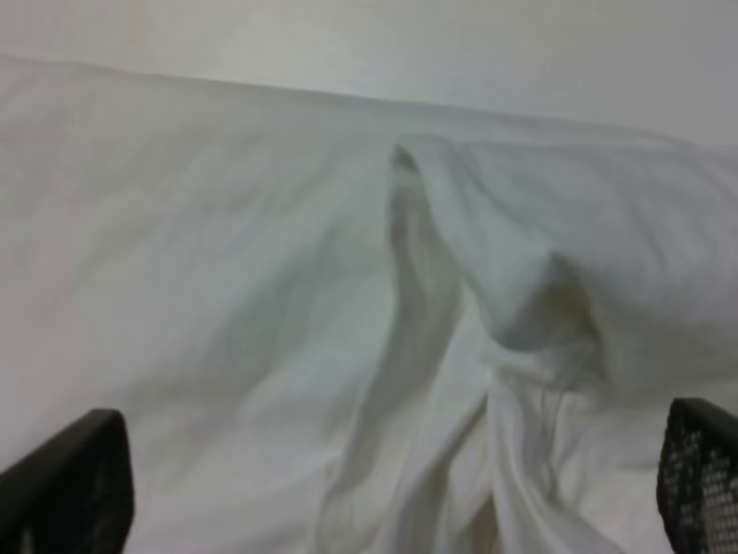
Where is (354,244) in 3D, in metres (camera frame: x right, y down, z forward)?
(-0.004, -0.013, 0.237)

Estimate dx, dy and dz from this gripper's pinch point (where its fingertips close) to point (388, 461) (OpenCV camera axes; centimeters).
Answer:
(0.2, 2.7, 10.2)

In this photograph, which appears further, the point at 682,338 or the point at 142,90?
the point at 142,90

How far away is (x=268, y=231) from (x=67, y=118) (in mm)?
113

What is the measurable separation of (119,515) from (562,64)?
0.601ft

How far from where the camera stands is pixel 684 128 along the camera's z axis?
0.695 feet

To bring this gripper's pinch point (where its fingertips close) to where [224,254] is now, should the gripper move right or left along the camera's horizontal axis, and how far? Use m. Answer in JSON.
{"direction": "left", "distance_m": 0.057}

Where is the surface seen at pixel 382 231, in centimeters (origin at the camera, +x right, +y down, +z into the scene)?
(0.5, -1.7, 23.6)

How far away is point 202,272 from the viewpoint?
0.858 feet

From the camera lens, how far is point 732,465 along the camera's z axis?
97 millimetres

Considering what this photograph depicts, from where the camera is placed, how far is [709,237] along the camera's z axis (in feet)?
0.68

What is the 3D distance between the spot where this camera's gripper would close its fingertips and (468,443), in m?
0.10

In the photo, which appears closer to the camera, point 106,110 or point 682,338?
point 682,338

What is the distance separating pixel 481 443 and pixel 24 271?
0.20 meters

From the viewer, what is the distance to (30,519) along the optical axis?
0.295 ft

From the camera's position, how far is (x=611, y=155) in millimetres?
217

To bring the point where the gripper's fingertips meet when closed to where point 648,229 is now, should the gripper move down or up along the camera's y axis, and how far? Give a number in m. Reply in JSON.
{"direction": "up", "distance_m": 0.046}

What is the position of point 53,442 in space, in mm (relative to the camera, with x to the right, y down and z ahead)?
(-47, 24, 105)

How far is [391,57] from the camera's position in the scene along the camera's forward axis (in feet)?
0.78

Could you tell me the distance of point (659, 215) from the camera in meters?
0.21

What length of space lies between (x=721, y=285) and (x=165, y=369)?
193 millimetres

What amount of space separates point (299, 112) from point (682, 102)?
123 mm

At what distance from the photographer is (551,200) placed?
0.720 ft

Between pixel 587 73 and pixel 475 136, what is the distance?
0.04 meters
